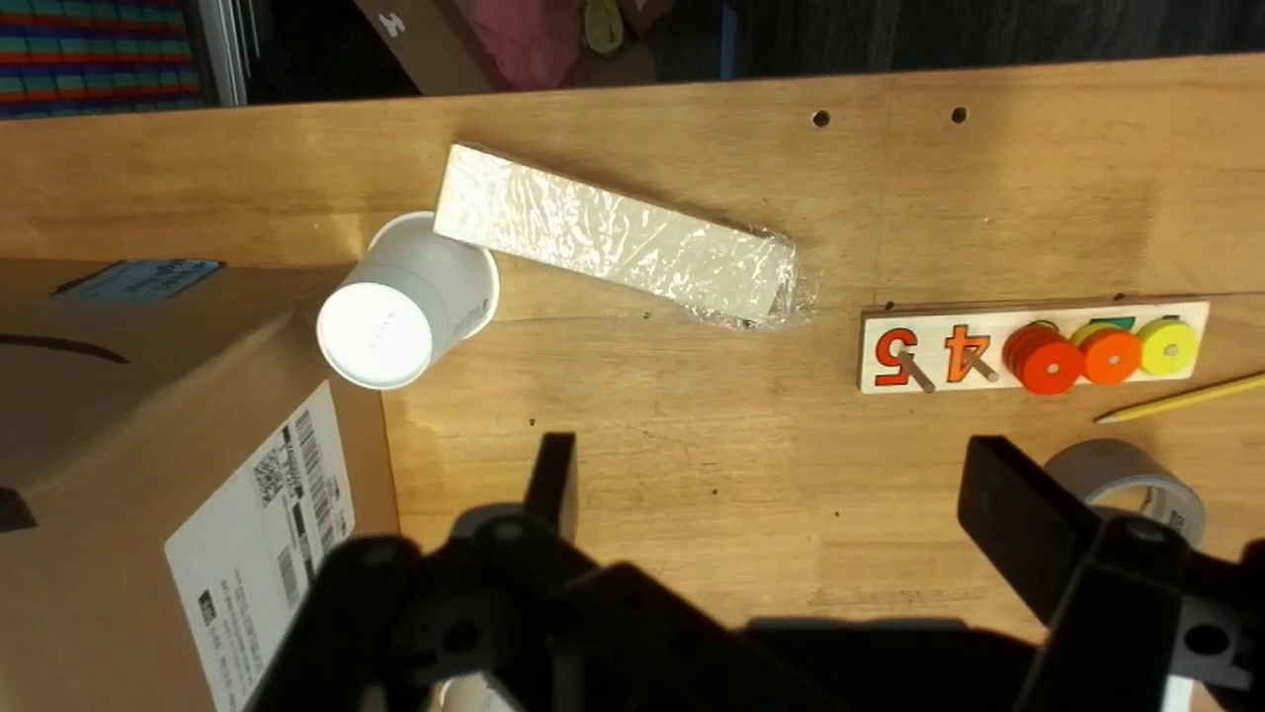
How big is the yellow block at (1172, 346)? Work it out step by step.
Physical span ≈ 3.7 cm
Edge pixels: (1142, 350), (1199, 344)
Span in pixels = √((1199 − 1142)² + (350 − 344)²) = 57 px
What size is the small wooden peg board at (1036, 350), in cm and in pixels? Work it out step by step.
Physical span ≈ 21.8 cm
Edge pixels: (860, 357), (1200, 344)
Span in pixels = √((1200 − 860)² + (357 − 344)²) = 340 px
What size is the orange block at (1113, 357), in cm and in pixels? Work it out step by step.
Physical span ≈ 3.7 cm
Edge pixels: (1083, 357), (1140, 357)
Span in pixels = 1140 − 1083 = 57 px
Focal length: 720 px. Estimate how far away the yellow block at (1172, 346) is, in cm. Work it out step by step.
Depth = focal length × physical span ÷ span in pixels = 720 × 3.7 ÷ 57 = 46.7 cm
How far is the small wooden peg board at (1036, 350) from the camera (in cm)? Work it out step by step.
Depth = focal length × physical span ÷ span in pixels = 720 × 21.8 ÷ 340 = 46.2 cm
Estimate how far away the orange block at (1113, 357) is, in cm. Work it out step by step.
Depth = focal length × physical span ÷ span in pixels = 720 × 3.7 ÷ 57 = 46.7 cm
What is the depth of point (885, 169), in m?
0.44
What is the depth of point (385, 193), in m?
0.46
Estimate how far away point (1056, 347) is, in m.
0.45
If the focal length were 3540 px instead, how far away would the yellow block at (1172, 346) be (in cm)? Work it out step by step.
Depth = focal length × physical span ÷ span in pixels = 3540 × 3.7 ÷ 57 = 229.8 cm
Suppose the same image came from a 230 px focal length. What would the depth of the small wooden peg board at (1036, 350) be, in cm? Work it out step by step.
Depth = focal length × physical span ÷ span in pixels = 230 × 21.8 ÷ 340 = 14.7 cm
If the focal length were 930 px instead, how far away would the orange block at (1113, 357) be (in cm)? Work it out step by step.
Depth = focal length × physical span ÷ span in pixels = 930 × 3.7 ÷ 57 = 60.4 cm
